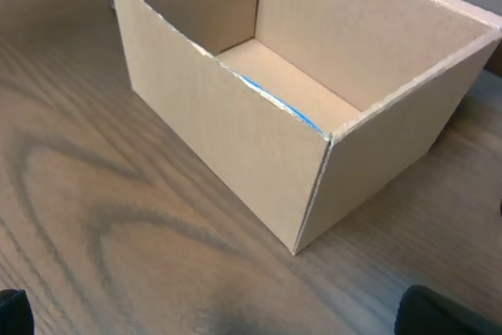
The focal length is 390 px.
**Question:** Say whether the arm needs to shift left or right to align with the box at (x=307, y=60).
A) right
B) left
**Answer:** A)

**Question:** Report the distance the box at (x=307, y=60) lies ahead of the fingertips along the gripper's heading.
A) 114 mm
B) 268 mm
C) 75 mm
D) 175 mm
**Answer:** B)

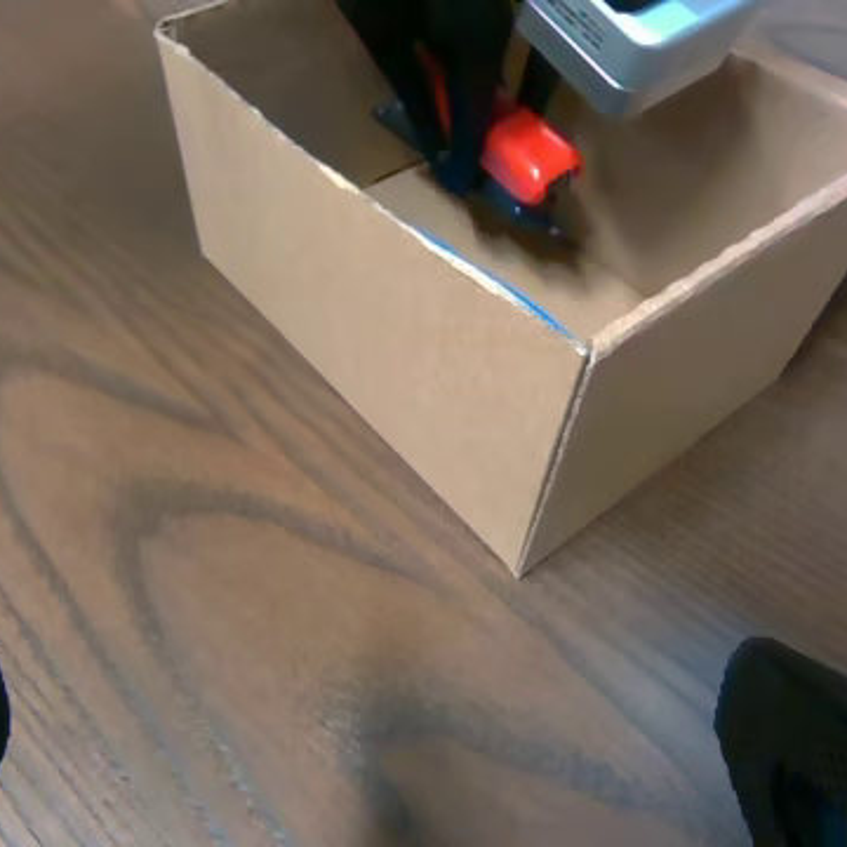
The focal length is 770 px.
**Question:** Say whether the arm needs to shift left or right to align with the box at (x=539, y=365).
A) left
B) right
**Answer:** B)

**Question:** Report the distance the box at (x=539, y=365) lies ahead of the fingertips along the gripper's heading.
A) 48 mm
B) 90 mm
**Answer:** B)

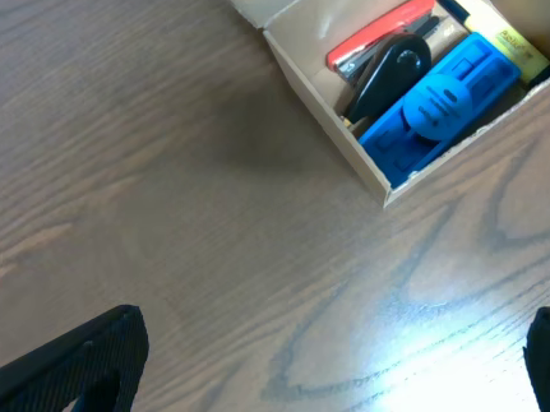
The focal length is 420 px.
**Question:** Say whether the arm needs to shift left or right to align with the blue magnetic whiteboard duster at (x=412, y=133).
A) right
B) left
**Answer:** A)

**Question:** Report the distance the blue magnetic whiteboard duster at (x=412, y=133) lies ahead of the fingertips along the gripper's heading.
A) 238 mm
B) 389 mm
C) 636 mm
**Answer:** A)

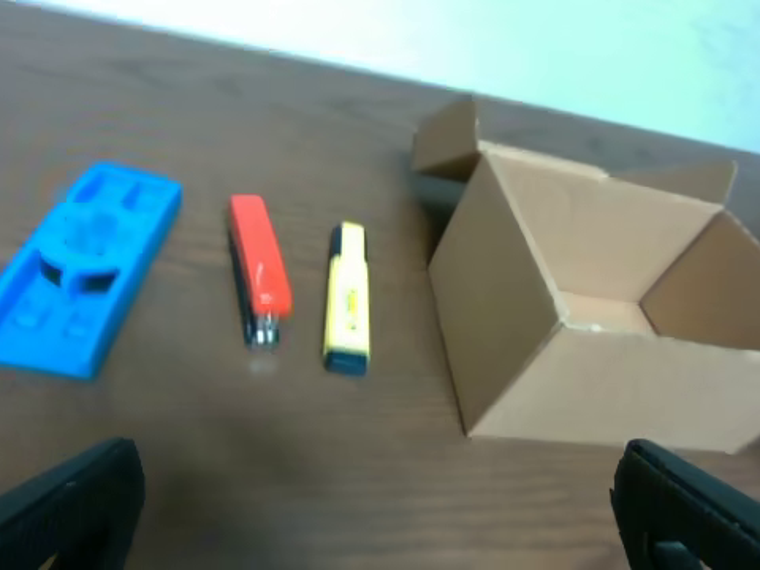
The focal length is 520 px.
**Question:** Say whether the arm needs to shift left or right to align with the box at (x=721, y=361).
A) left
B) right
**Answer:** B)

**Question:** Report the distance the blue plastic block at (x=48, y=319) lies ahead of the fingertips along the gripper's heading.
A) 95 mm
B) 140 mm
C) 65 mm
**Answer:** B)

